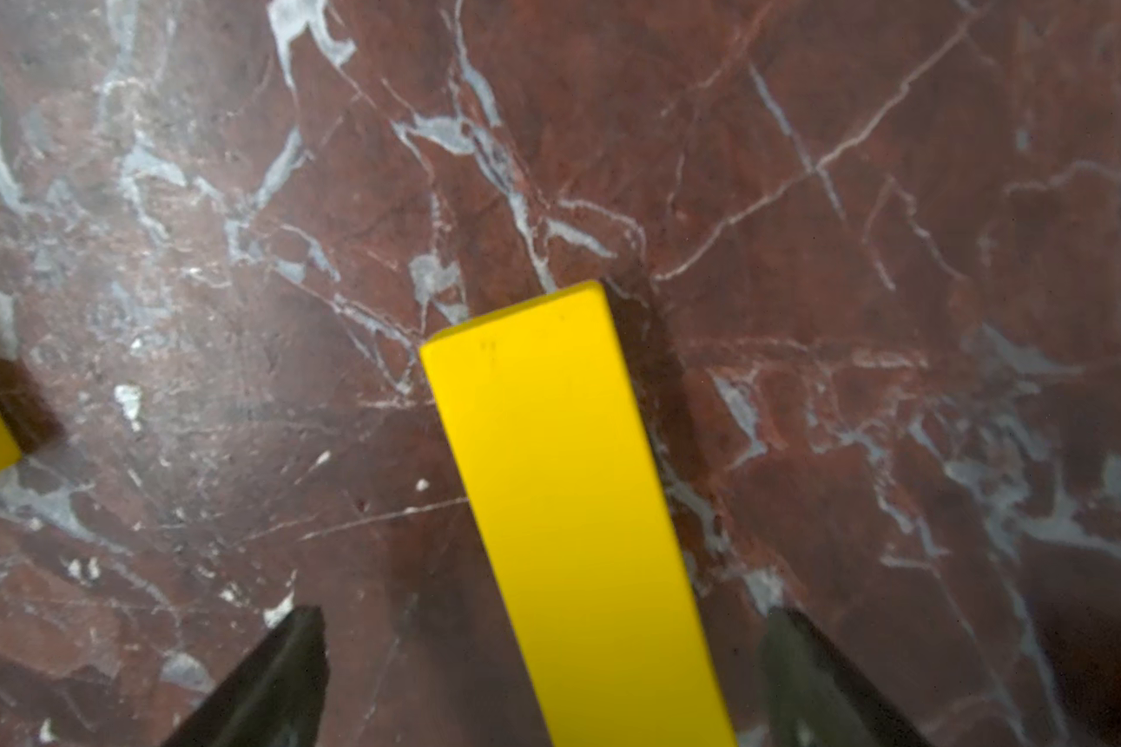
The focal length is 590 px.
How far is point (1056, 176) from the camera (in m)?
0.100
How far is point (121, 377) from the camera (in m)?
0.107
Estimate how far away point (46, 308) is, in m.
0.106
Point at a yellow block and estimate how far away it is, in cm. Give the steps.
Position in the image: (526, 371)
Endpoints: (503, 596), (677, 544)
Apparent size = sqrt((677 - 503)^2 + (596 - 544)^2) = 182 px
Actual size ≈ 2.9 cm
Distance = focal length * actual size / apparent size = 590 * 2.9 / 182 = 9.4 cm
